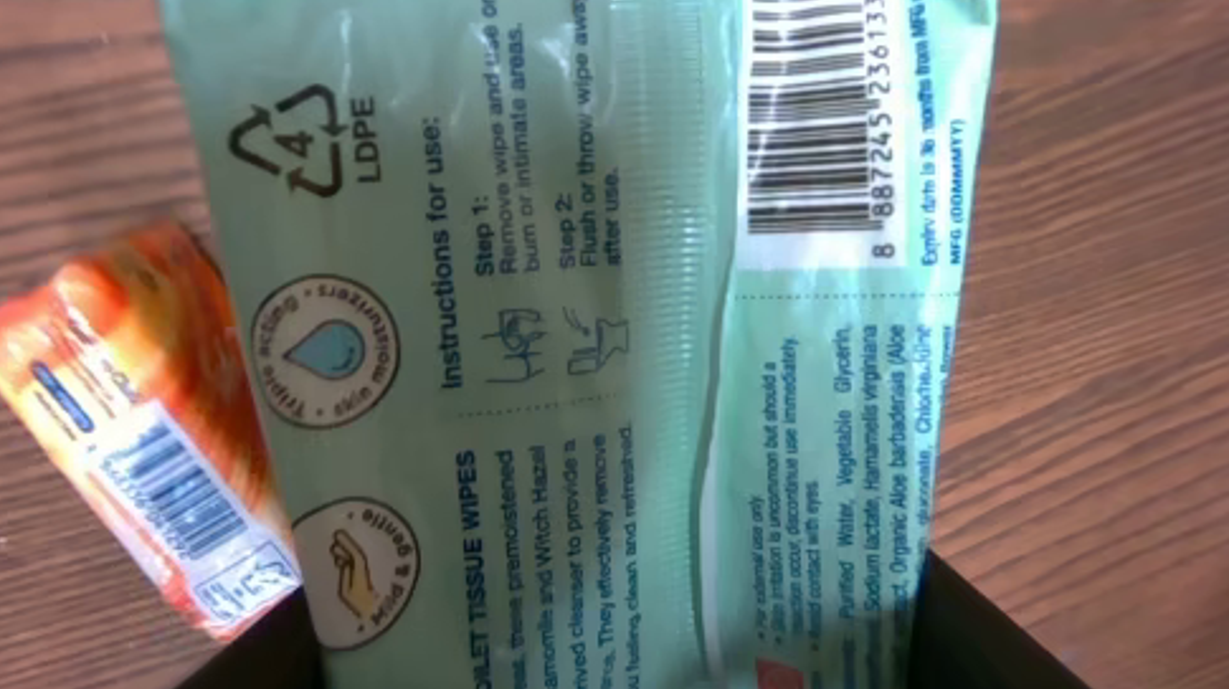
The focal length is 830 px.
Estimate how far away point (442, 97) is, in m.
0.068
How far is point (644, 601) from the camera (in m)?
0.079
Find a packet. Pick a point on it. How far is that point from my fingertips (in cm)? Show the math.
Where the fingertips would meet: at (610, 590), depth ≈ 9.5 cm
Packet: at (584, 97), depth ≈ 7.0 cm
Ahead = object depth - fingertip depth = 7.0 - 9.5 = -2.5 cm
Right of the fingertips ≈ -0.2 cm
Down from the fingertips ≈ -5.1 cm
Distance = sqrt(ahead^2 + right^2 + down^2) = sqrt((-2.5)^2 + (-0.2)^2 + (-5.1)^2) = 5.7 cm
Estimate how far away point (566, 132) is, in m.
0.070
